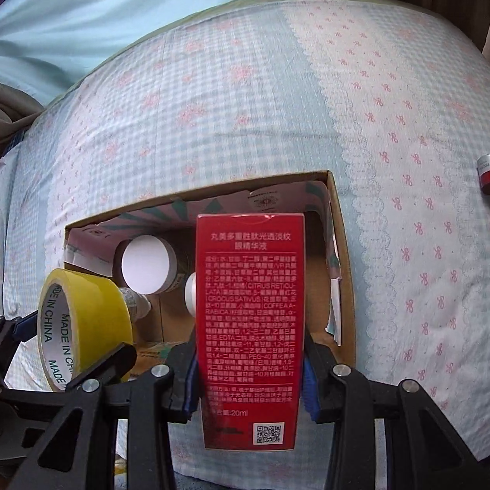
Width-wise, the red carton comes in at 4 cm.
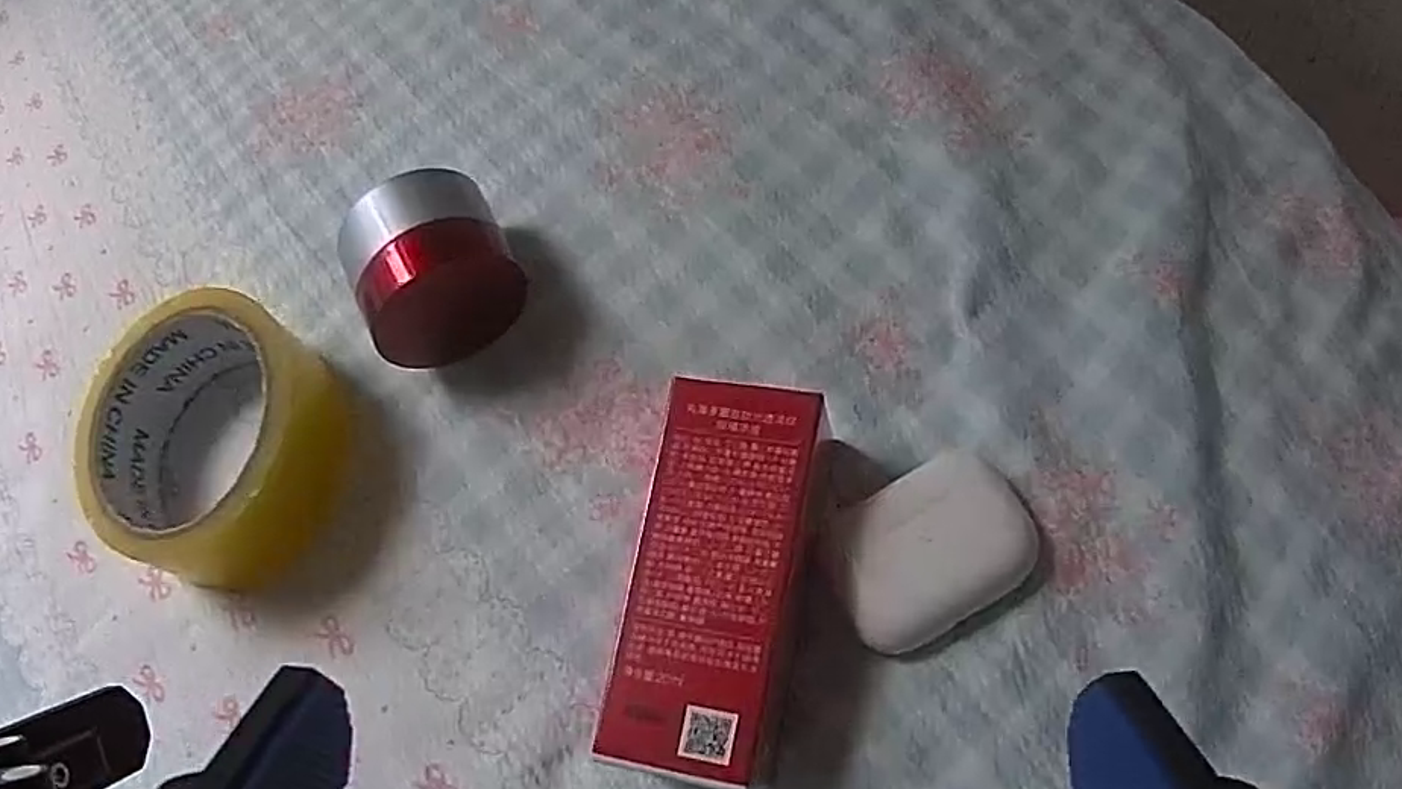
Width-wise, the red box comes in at 4 cm.
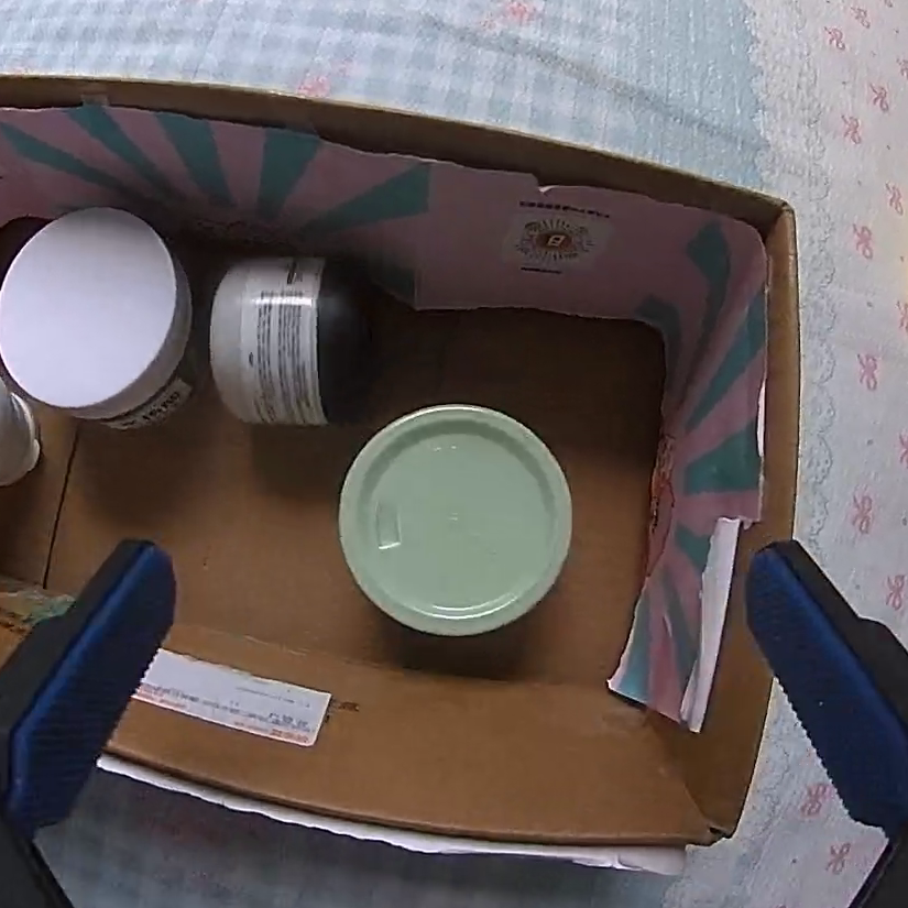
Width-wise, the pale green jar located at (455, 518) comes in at 7 cm.
